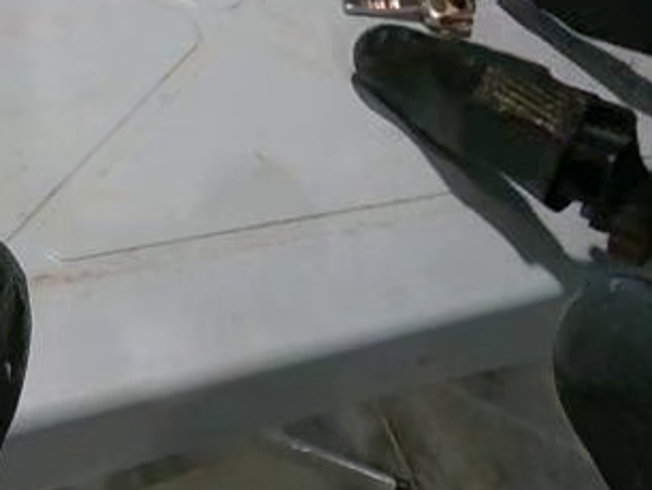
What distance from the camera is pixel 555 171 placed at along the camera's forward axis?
199 mm

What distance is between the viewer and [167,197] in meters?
0.193

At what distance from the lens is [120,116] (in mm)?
203

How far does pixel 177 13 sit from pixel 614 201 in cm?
12.1

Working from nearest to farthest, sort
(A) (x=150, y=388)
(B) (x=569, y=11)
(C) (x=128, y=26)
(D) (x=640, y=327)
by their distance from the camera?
(D) (x=640, y=327), (A) (x=150, y=388), (C) (x=128, y=26), (B) (x=569, y=11)

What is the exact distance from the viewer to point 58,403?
0.516 ft

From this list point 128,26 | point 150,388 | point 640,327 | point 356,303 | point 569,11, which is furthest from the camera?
point 569,11

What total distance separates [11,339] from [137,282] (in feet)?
0.283

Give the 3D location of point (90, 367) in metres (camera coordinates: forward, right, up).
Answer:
(0.163, -0.045, -0.024)

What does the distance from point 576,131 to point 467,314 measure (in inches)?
1.84

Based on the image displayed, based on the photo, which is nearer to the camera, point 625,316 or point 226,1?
point 625,316

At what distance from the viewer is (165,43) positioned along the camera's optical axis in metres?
0.223

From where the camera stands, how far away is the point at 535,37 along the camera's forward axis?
0.273m

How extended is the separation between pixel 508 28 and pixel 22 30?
14.5 cm

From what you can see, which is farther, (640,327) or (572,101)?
(572,101)

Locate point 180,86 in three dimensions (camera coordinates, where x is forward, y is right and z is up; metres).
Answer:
(0.215, -0.037, 0.040)

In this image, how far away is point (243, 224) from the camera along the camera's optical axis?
196 millimetres

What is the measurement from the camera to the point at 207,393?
0.571 ft

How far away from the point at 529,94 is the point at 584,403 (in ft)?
0.380

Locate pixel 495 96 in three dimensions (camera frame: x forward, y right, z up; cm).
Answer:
(20.4, 3.8, 3.4)

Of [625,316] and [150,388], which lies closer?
[625,316]

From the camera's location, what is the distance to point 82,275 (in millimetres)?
175

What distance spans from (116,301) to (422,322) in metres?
0.068
